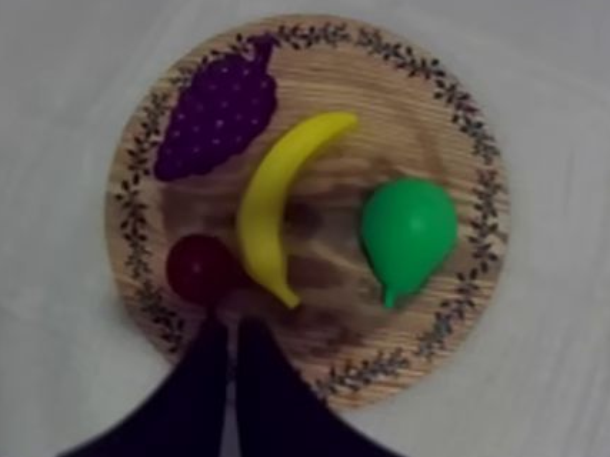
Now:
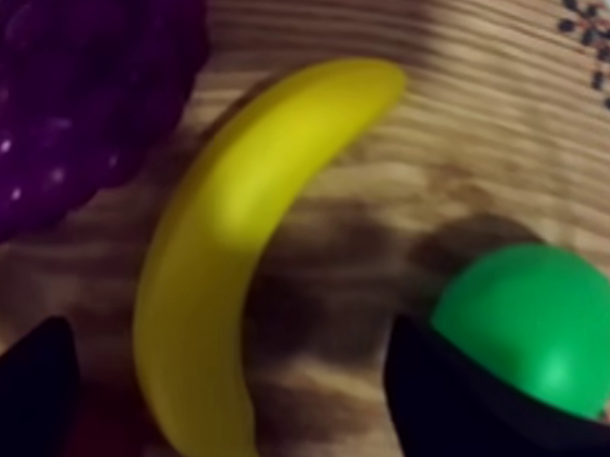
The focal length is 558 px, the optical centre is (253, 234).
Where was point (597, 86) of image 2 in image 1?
[455, 121]
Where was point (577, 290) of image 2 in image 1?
[421, 187]
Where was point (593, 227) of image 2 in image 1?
[457, 187]
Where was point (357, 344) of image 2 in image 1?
[337, 238]
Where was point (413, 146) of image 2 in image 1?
[364, 150]
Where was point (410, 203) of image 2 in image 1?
[361, 175]
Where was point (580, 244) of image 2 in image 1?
[448, 195]
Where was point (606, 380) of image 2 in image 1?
[442, 228]
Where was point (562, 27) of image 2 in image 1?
[436, 96]
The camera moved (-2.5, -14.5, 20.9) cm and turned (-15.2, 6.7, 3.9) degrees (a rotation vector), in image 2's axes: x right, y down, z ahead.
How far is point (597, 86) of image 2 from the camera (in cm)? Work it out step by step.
In image 1: (455, 121)
Lens distortion: too large to triangulate
Depth by eye ≈ 16.7 cm
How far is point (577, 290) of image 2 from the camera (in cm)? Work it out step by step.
In image 1: (421, 187)
Lens distortion: too large to triangulate
Depth by eye ≈ 13.3 cm
